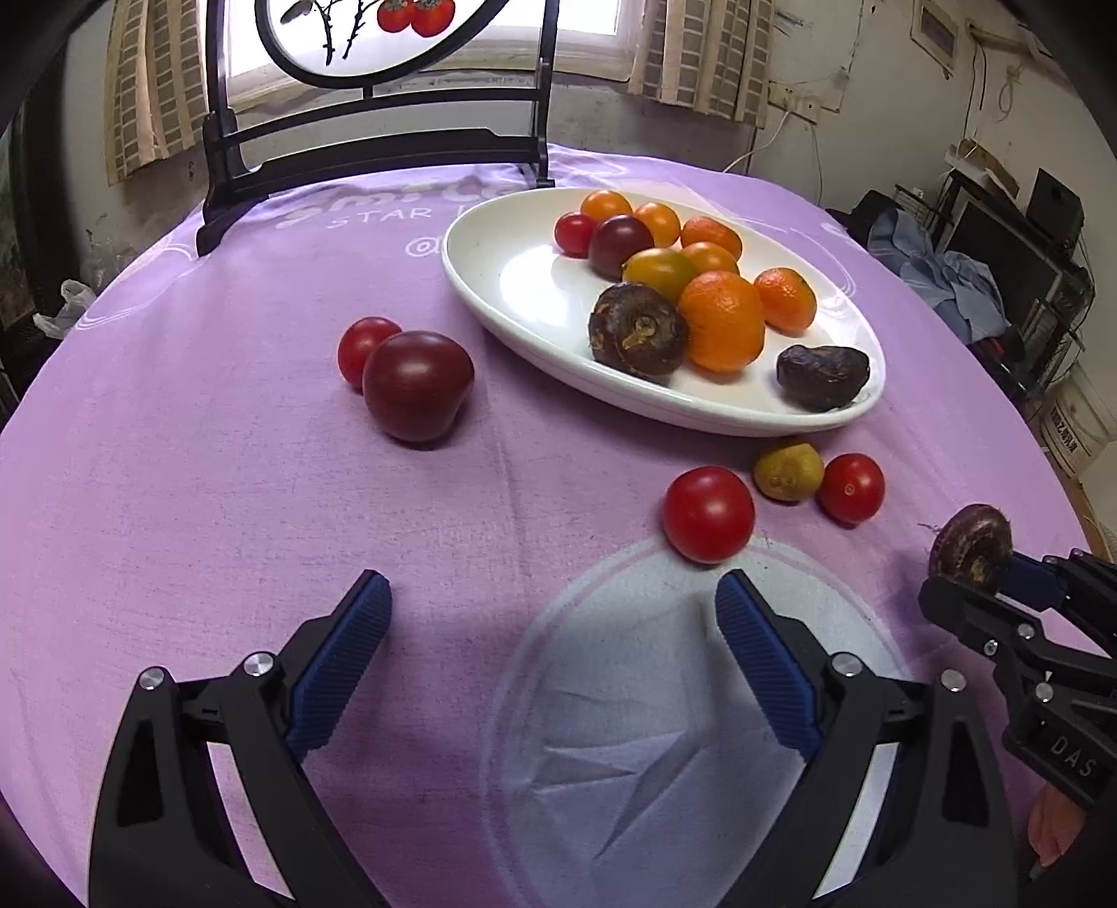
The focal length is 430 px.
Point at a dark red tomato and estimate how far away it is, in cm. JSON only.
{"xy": [417, 386], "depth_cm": 13.7}
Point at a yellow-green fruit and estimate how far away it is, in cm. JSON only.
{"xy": [787, 472], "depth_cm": 14.4}
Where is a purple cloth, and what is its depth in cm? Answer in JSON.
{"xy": [210, 489], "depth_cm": 13.0}
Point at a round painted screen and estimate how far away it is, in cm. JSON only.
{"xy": [371, 140], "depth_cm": 31.4}
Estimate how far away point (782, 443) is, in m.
0.150
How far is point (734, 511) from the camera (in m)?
0.121
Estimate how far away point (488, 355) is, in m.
0.187
